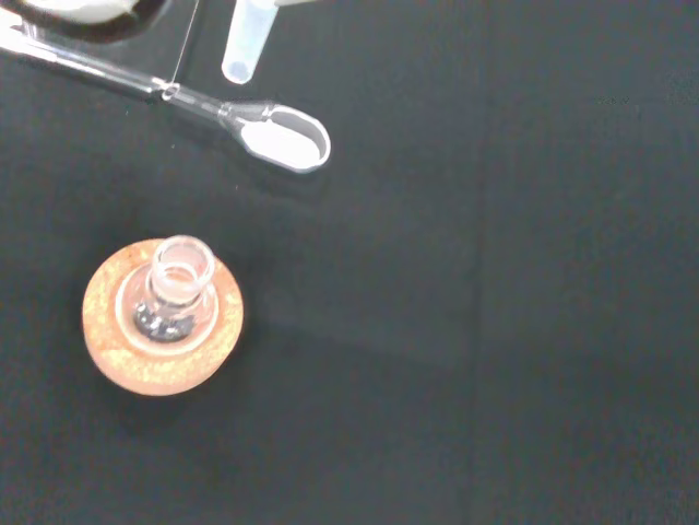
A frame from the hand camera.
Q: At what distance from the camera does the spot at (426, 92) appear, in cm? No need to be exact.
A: Its depth is about 50 cm.
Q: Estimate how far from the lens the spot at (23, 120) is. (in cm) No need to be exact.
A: The camera is 38 cm from the spot at (23, 120).
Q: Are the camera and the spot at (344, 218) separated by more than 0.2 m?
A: yes
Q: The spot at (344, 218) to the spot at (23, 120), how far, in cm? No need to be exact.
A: I'd say 20 cm.
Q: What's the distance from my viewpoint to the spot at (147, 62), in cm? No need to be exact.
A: Its depth is about 42 cm.
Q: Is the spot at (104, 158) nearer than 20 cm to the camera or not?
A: no
